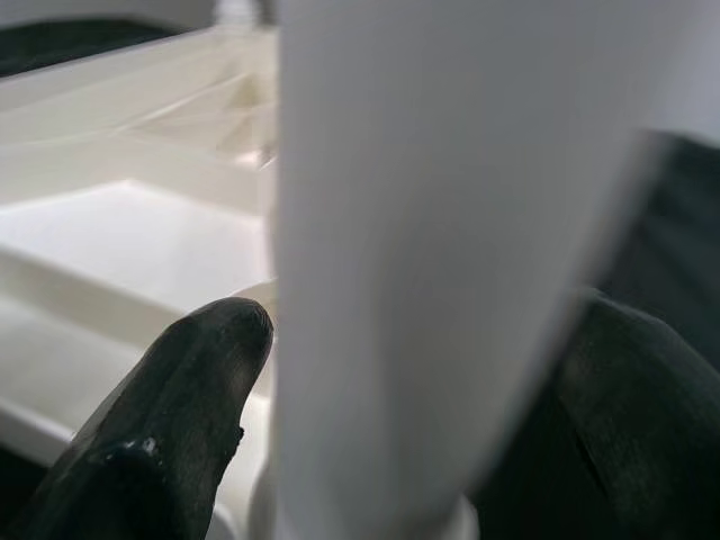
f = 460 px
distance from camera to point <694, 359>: 7.3 centimetres
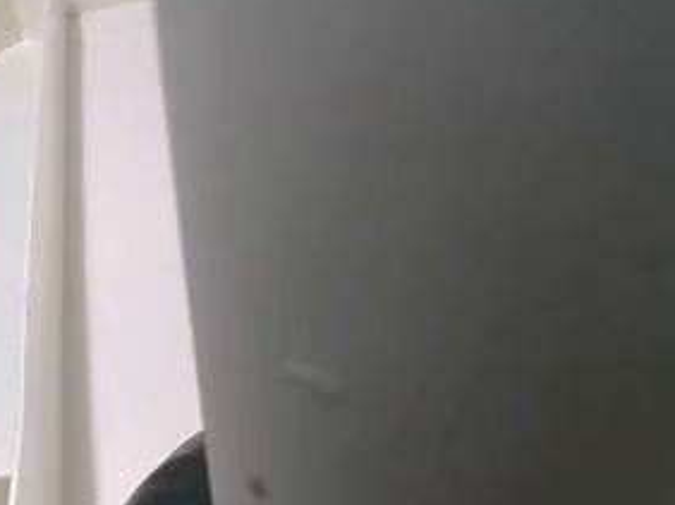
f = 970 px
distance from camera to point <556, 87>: 4.4 centimetres
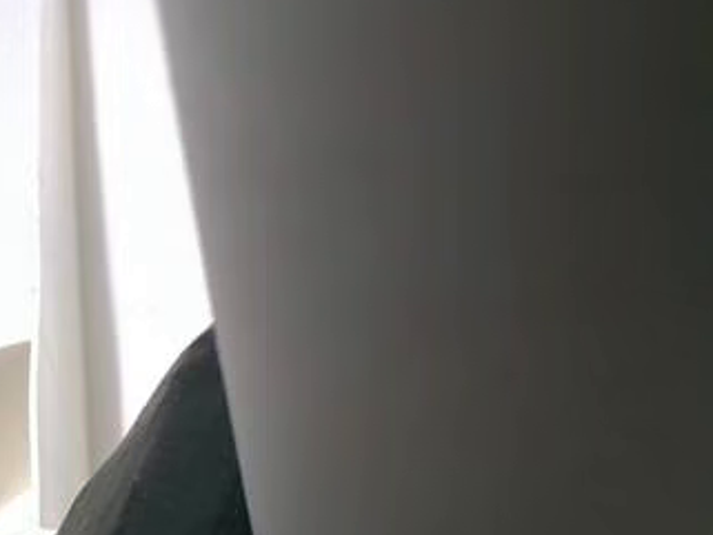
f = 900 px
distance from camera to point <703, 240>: 4.6 centimetres
